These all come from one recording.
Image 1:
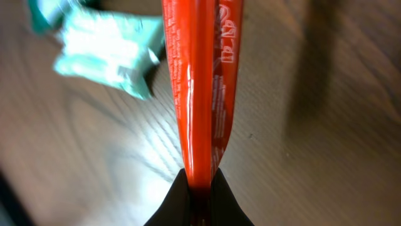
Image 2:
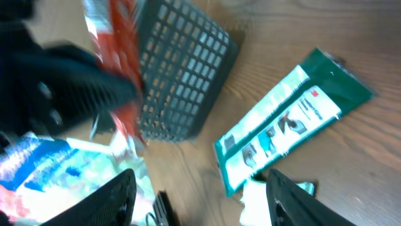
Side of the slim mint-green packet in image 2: right.
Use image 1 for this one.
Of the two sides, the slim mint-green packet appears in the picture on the left.
